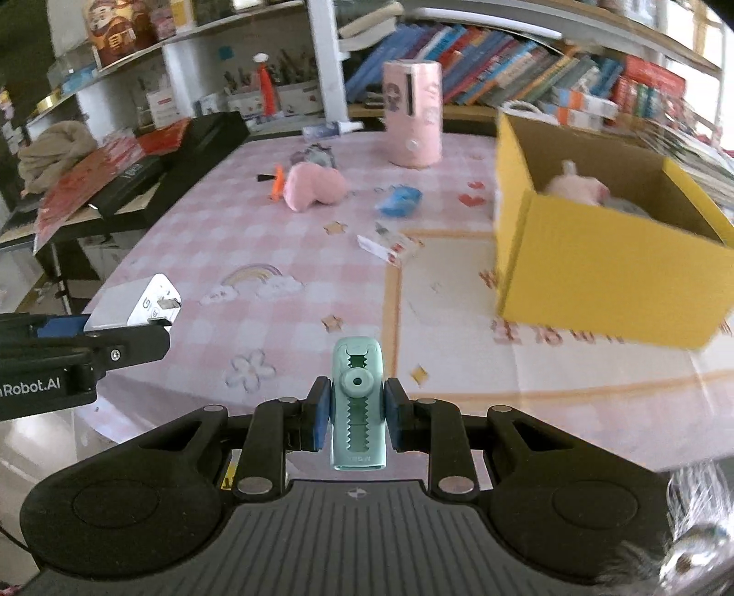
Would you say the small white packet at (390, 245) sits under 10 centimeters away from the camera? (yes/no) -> No
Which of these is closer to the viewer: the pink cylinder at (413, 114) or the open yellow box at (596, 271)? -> The open yellow box
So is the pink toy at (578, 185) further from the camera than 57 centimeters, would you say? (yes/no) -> No
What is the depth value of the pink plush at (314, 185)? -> 40.2 centimeters
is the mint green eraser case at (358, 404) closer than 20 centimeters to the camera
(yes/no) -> Yes
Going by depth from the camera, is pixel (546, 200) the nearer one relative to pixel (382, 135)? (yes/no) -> Yes
